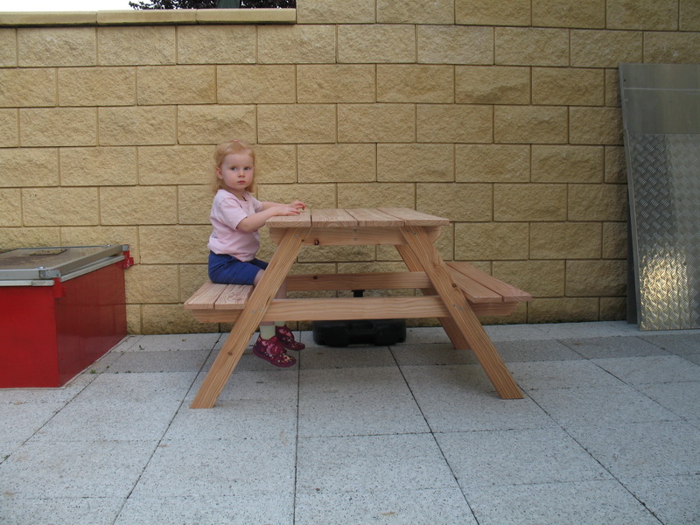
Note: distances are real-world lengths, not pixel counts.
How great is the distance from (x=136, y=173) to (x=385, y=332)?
6.43ft

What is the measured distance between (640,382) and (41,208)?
12.6 ft

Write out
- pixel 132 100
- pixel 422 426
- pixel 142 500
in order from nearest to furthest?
pixel 142 500, pixel 422 426, pixel 132 100

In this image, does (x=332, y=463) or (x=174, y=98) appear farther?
(x=174, y=98)

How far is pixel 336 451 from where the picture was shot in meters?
2.68

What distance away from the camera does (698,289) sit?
470 centimetres

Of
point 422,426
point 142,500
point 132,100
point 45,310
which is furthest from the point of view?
point 132,100

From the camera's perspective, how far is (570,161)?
4758mm

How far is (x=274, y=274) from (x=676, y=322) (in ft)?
9.88

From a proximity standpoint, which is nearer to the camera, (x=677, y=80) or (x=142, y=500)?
(x=142, y=500)

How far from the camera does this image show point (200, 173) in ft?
14.9

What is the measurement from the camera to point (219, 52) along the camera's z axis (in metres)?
4.47

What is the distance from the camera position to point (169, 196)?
14.9ft

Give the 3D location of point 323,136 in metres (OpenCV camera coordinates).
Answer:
(-0.18, -0.84, 4.57)

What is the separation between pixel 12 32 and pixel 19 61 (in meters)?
0.19

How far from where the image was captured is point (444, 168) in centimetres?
466

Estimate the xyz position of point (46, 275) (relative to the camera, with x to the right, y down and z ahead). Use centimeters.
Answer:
(-155, 6, 346)

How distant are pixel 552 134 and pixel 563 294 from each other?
1134 mm

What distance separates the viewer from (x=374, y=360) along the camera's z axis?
13.1 feet

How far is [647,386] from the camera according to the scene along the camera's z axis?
136 inches

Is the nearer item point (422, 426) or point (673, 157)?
point (422, 426)

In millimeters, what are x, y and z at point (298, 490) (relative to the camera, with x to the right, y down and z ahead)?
(-178, 791, 2355)

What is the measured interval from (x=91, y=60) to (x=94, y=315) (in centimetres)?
169
